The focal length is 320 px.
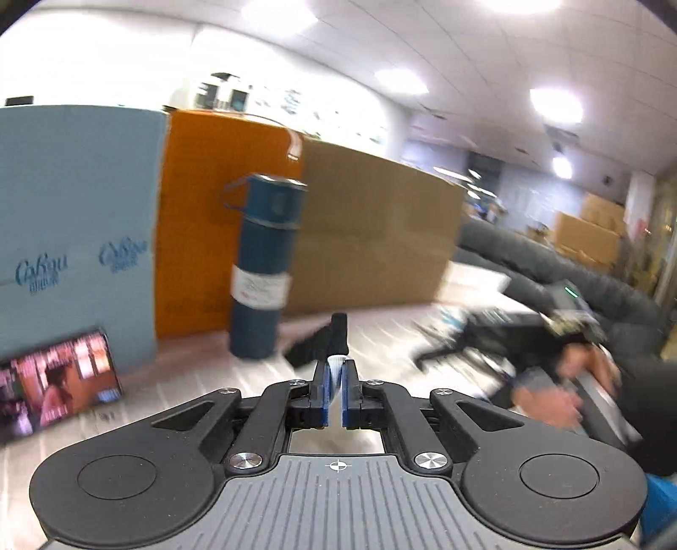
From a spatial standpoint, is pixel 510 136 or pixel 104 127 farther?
pixel 510 136

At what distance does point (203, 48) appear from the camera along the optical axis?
2786mm

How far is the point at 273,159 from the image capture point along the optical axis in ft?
1.314

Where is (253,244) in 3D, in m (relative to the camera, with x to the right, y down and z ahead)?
(-0.099, -0.053, 0.352)

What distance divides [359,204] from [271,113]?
13.724 ft

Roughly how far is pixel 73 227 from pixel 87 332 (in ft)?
0.360

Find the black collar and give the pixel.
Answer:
(334,334)

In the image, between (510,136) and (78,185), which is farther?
(510,136)

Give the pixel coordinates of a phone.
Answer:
(55, 381)

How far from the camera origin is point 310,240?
20.08 inches

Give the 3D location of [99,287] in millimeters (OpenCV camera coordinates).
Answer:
(-247, -3, 257)

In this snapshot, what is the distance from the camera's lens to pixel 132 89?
8.105ft

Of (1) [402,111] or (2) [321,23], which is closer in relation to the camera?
(2) [321,23]

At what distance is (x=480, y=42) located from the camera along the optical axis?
2.106 m

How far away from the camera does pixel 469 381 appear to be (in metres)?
0.433

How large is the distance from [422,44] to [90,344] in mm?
3825

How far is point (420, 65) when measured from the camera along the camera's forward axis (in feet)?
10.616

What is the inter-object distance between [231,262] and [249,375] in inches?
6.34

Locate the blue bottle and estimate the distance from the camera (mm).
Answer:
[262, 271], 369 mm

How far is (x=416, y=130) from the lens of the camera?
6.149 meters
